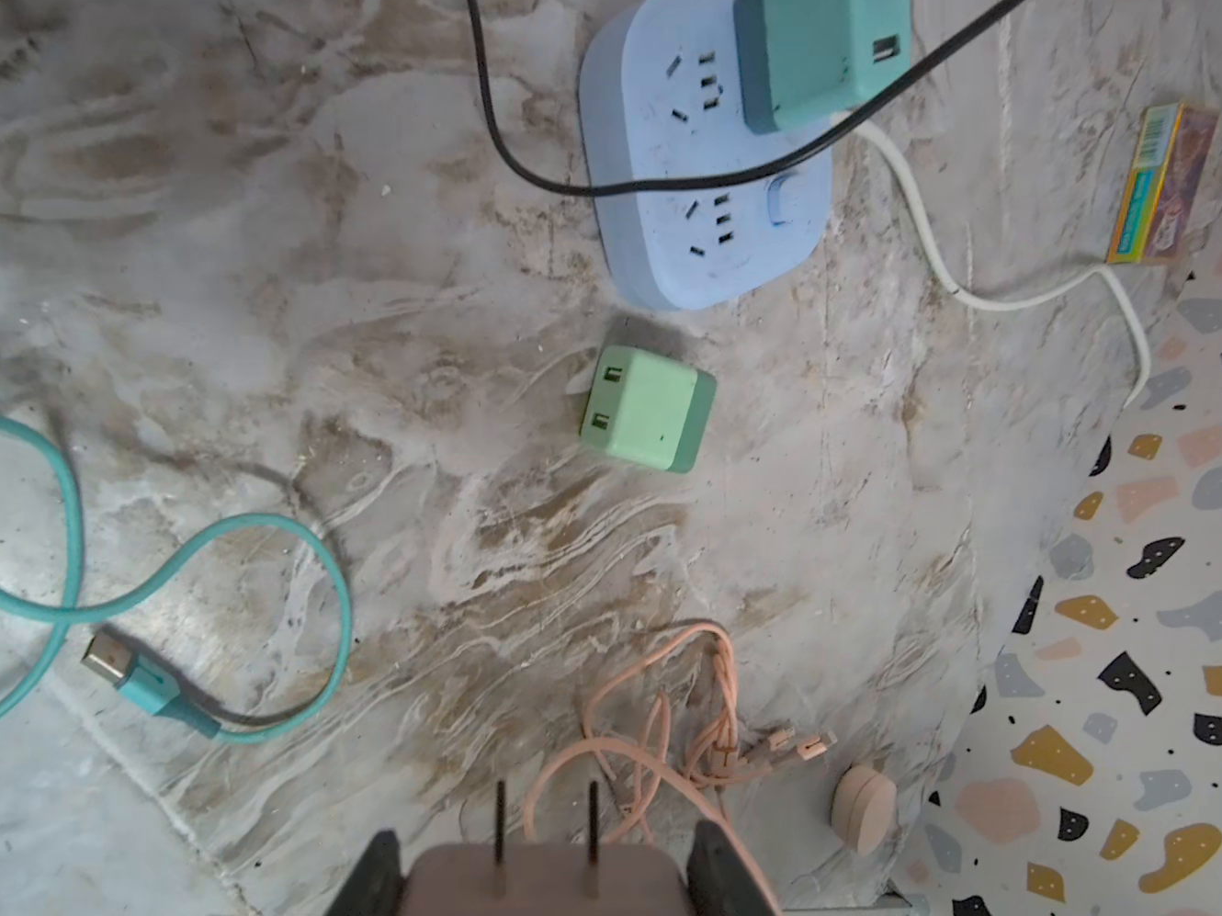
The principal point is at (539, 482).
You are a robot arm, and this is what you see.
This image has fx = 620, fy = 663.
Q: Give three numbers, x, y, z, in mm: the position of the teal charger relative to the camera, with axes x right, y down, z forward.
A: 86, -136, 184
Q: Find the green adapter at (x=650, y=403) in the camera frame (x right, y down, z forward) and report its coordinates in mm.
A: 46, -39, 242
